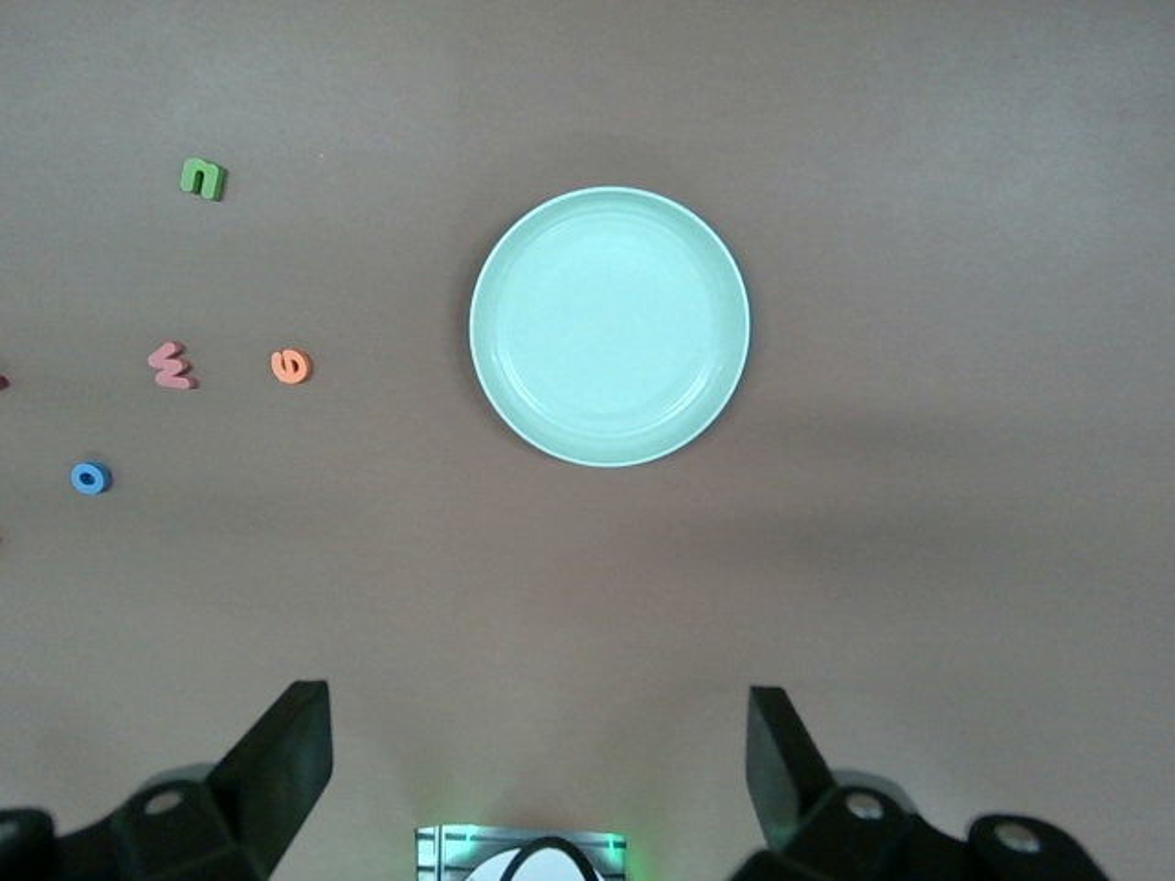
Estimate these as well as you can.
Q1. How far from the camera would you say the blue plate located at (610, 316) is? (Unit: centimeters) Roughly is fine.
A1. 52 centimetres

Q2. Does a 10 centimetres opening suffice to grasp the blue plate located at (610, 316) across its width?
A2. No

